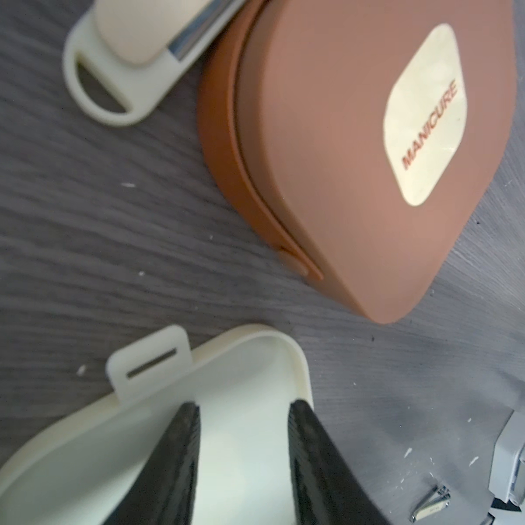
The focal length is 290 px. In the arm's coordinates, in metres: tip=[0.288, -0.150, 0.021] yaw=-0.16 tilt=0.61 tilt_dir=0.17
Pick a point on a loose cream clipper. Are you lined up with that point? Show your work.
Loose cream clipper: pixel (138, 54)
Going straight down, the gripper lands at: (223, 402)
Offset right in the picture ≈ -0.022 m
Offset up in the picture ≈ 0.094 m
Picture right, in the arm's axes = (cos(yaw), sin(yaw)) = (cos(-0.16), sin(-0.16)) = (0.987, -0.159)
Picture up, in the arm's axes = (-sin(yaw), cos(yaw)) = (0.159, 0.987)
Move = offset right · picture right + offset up · picture up = -0.022 · (0.987, -0.159) + 0.094 · (0.159, 0.987) = (-0.007, 0.096) m
New position = tip + move = (0.288, -0.150) + (-0.007, 0.096) = (0.281, -0.054) m
Distance to move = √((-0.007)² + 0.096²) = 0.096 m
Lined up (within 0.02 m)? 0.096 ≥ 0.02, so no
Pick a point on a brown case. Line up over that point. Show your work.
Brown case: pixel (356, 149)
Going straight down, the gripper lands at: (223, 402)
Offset right in the picture ≈ 0.023 m
Offset up in the picture ≈ 0.078 m
Picture right, in the arm's axes = (cos(yaw), sin(yaw)) = (cos(-0.16), sin(-0.16)) = (0.987, -0.159)
Picture up, in the arm's axes = (-sin(yaw), cos(yaw)) = (0.159, 0.987)
Move = offset right · picture right + offset up · picture up = 0.023 · (0.987, -0.159) + 0.078 · (0.159, 0.987) = (0.035, 0.073) m
New position = tip + move = (0.288, -0.150) + (0.035, 0.073) = (0.323, -0.077) m
Distance to move = √(0.035² + 0.073²) = 0.081 m
Already lined up (within 0.02 m)? 0.081 ≥ 0.02, so no
